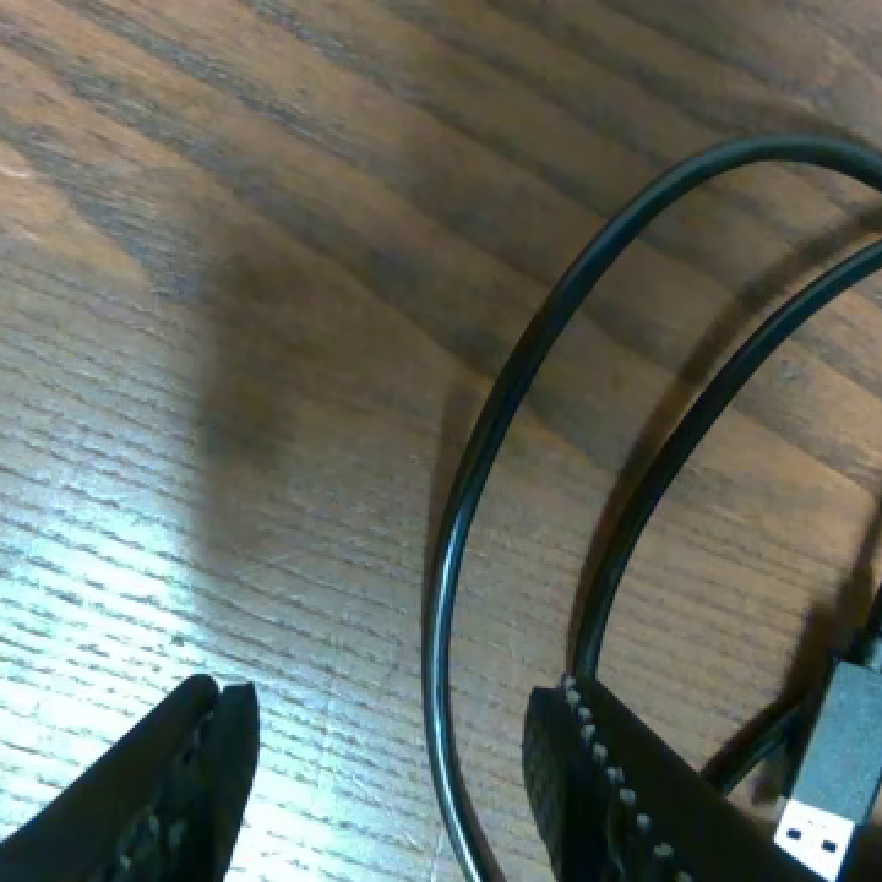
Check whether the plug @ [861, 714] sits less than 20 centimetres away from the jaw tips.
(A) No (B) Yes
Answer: (B)
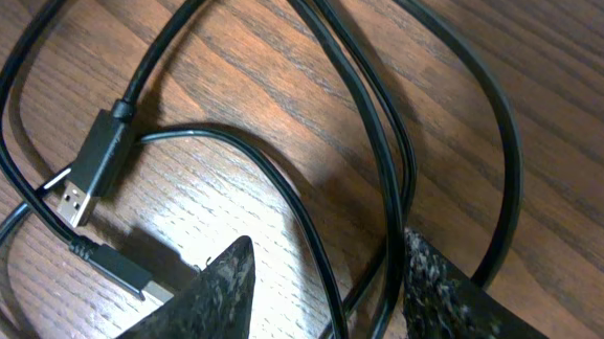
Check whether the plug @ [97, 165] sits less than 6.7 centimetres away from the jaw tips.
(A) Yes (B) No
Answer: (B)
